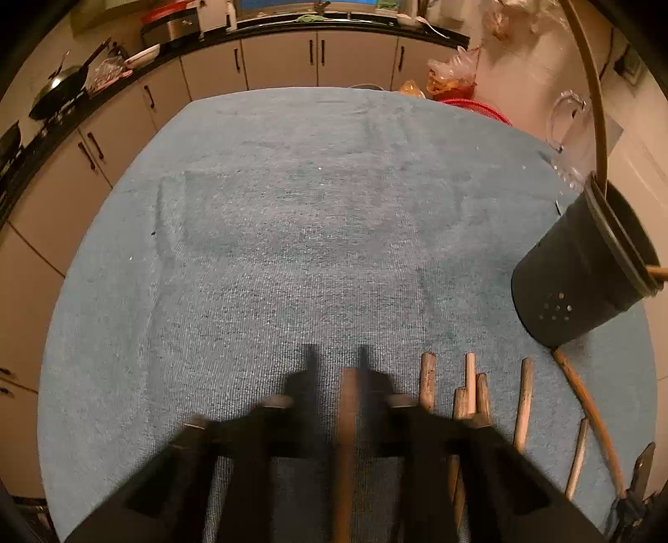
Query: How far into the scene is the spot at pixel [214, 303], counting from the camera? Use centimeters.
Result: 13.9 cm
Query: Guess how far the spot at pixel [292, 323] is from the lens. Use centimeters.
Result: 13.6 cm
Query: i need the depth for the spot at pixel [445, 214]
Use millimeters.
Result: 179 mm
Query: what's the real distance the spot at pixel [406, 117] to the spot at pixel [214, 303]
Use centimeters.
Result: 29.4 cm
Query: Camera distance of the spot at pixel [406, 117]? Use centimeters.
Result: 25.6 cm
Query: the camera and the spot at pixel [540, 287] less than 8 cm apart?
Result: No
